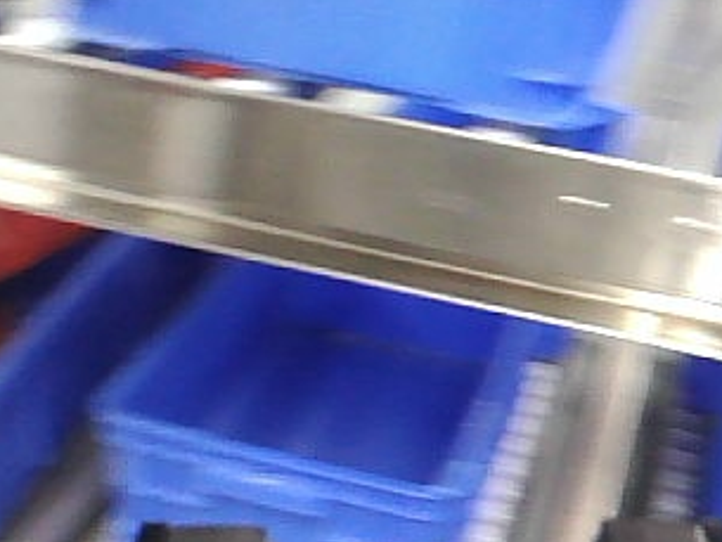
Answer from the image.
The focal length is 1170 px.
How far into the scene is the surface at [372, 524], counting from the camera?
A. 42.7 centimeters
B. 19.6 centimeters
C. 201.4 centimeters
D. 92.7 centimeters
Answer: D.
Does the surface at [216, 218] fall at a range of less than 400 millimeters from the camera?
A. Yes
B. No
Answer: B.
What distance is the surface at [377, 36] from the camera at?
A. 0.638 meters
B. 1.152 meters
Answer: A.
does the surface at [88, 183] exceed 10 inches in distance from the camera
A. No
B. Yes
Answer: B.
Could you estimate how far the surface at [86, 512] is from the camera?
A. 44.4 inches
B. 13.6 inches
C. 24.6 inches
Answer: A.
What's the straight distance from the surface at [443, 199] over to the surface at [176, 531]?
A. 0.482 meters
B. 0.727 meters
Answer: A.
